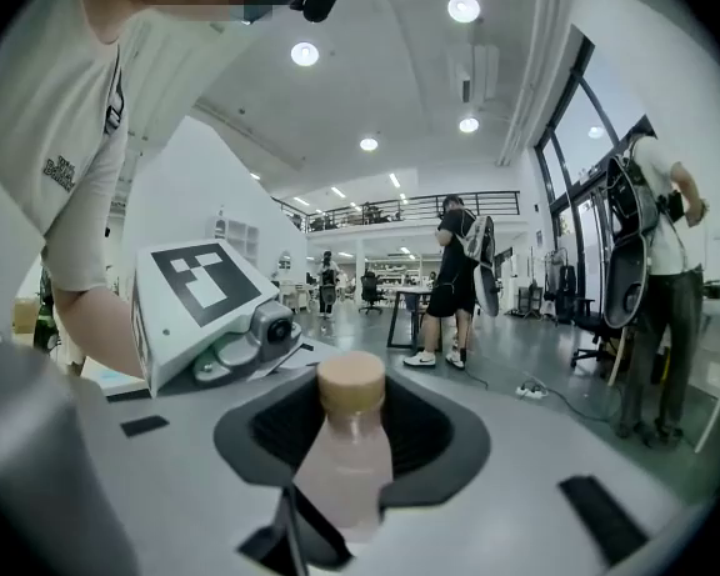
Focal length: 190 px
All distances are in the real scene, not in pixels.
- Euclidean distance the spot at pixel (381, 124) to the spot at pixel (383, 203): 280cm.
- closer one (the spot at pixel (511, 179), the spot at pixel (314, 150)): The spot at pixel (511, 179).
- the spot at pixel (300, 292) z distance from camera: 484cm.
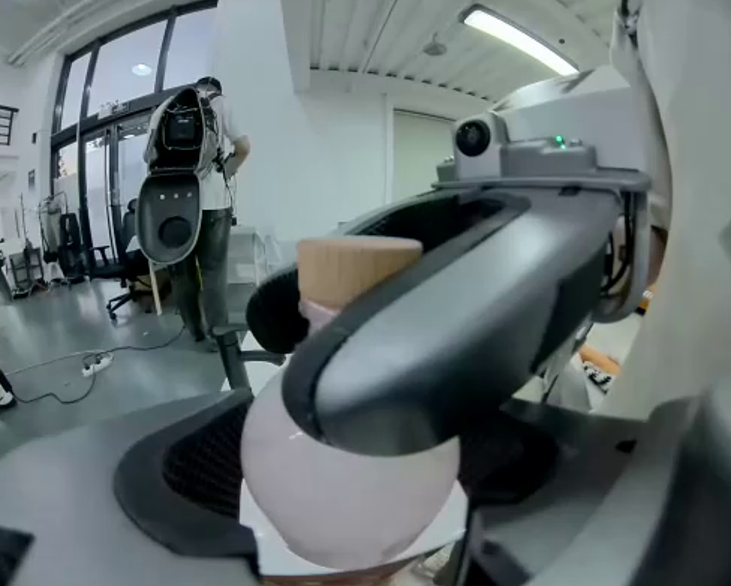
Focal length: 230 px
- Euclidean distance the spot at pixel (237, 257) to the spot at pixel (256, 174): 125cm.
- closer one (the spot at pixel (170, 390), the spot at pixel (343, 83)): The spot at pixel (170, 390).
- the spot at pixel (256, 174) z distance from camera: 242cm.
